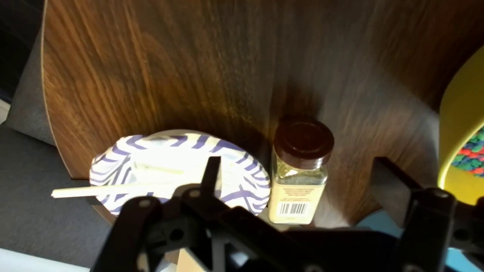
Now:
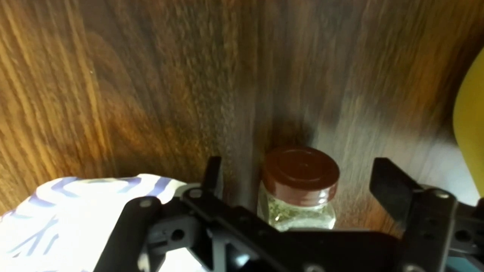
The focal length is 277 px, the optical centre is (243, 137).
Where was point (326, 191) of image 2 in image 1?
[321, 159]
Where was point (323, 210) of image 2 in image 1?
[318, 170]
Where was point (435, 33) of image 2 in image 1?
[435, 33]
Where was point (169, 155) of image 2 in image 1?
[204, 120]
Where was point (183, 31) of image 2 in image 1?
[216, 32]
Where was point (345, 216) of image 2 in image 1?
[343, 169]
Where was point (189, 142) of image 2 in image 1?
[219, 112]
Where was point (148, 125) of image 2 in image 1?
[188, 99]
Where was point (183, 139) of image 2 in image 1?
[214, 110]
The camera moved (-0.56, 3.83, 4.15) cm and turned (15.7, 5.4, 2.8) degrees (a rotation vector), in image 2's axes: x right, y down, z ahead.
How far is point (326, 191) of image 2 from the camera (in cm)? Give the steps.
Match in image 1: (321, 159)
Lens distortion: small
With the camera's turn undone = (321, 159) rotated by (-15.7, -5.4, -2.8) degrees = (300, 234)
Shift in y = 234 - 191 = 43 px
Pixels from centre = 234 - 137 = 97 px
Depth = (focal length * move down - pixels from centre * move ahead) / shift = (277 * 3.83 - 97 * 4.15) / 43 = (1060.91 - 402.55) / 43 = 658.36 / 43 = 15.3 cm
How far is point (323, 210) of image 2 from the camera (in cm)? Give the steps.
Match in image 1: (318, 170)
Lens distortion: small
With the camera's turn undone = (318, 170) rotated by (-15.7, -5.4, -2.8) degrees = (298, 247)
Shift in y = 247 - 210 = 37 px
Pixels from centre = 247 - 137 = 110 px
Depth = (focal length * move down - pixels from centre * move ahead) / shift = (277 * 3.83 - 110 * 4.15) / 37 = (1060.91 - 456.5) / 37 = 604.41 / 37 = 16.3 cm
